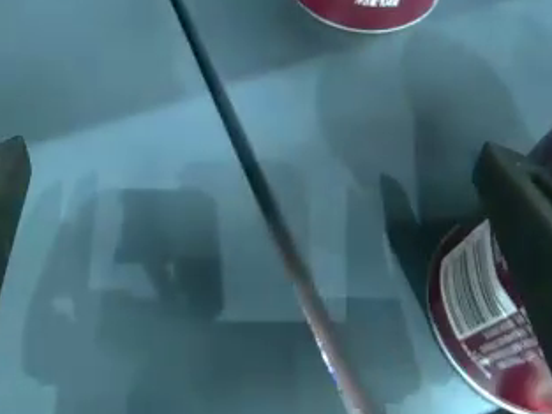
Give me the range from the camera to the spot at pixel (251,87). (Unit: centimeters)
22.2 cm
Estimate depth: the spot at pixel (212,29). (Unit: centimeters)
23.3 cm
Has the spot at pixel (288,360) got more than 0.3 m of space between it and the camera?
no
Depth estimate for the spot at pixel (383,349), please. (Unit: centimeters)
18.4 cm
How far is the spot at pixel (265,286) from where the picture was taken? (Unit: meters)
0.190 m
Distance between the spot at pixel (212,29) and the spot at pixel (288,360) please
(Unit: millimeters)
135 mm
